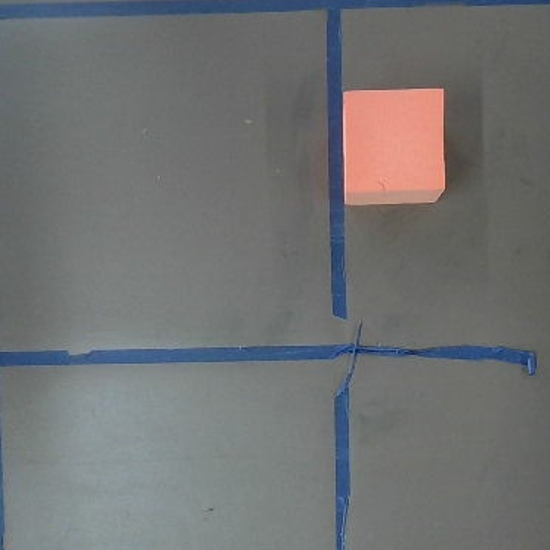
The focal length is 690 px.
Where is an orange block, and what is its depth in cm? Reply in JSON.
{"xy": [395, 144], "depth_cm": 41.4}
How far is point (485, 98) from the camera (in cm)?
47.0
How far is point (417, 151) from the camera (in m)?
0.41
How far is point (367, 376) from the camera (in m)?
0.48
